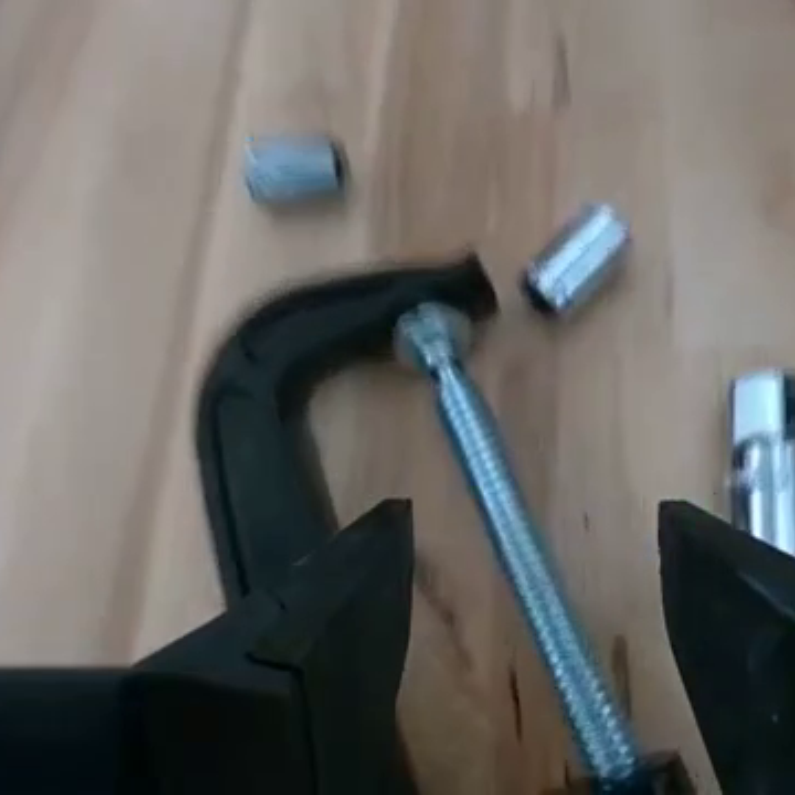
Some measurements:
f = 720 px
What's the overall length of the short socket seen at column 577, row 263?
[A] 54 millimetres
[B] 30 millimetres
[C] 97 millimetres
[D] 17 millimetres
B
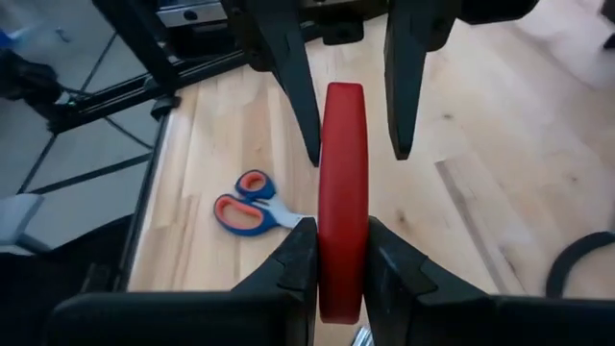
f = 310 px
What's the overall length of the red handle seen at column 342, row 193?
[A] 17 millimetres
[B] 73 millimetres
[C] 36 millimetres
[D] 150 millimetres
B
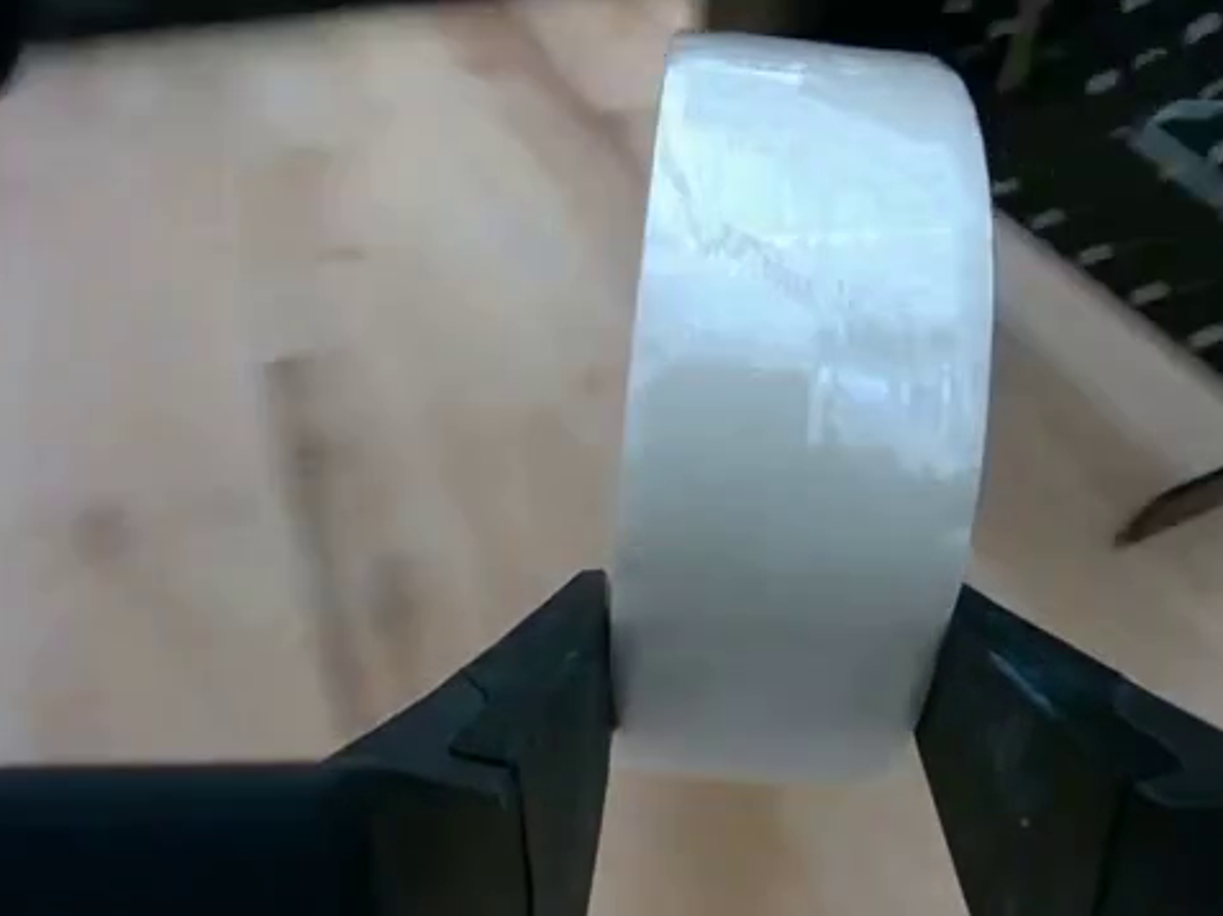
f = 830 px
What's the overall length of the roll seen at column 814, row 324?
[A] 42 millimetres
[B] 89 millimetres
B
